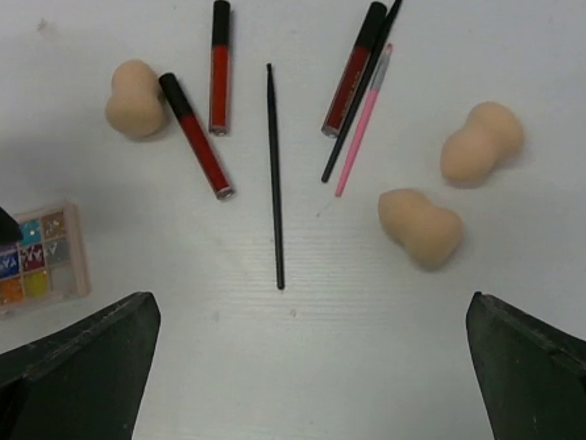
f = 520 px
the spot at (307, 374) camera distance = 32.7 cm
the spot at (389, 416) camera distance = 31.4 cm
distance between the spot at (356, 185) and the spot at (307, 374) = 12.9 cm
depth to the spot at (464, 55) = 36.2 cm
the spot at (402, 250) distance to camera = 33.7 cm
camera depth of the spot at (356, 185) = 35.1 cm
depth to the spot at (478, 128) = 31.7 cm
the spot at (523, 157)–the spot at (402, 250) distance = 10.2 cm
